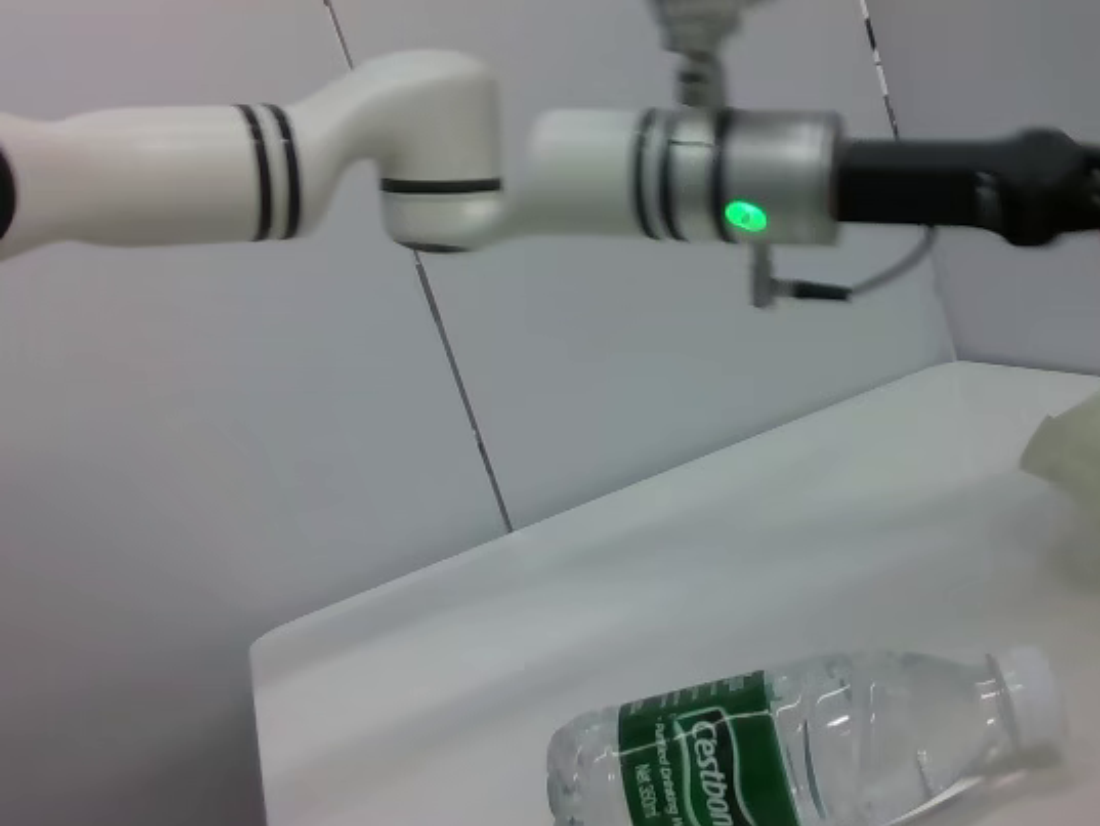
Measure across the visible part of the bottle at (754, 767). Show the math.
Real span ≈ 18.8 cm
Endpoints: (553, 813), (1057, 699)
Span in pixels = √((1057 - 553)² + (813 - 699)²) = 517 px
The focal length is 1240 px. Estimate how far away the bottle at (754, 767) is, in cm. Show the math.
Depth = focal length · real span / span in pixels = 1240 · 18.8 / 517 = 45.1 cm
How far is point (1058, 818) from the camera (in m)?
0.40
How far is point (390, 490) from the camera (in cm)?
94.9
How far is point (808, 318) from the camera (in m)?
1.02
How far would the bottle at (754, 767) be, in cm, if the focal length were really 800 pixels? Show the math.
Depth = focal length · real span / span in pixels = 800 · 18.8 / 517 = 29.1 cm
